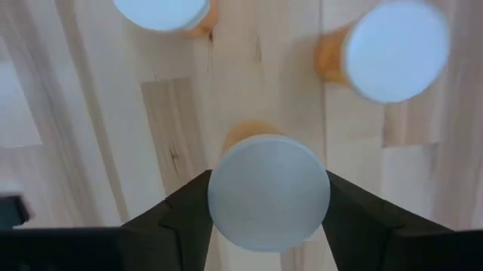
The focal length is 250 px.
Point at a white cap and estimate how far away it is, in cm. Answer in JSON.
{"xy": [269, 187], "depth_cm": 8.5}
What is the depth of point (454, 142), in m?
0.189
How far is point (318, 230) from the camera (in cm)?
21.2
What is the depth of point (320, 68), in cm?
17.1
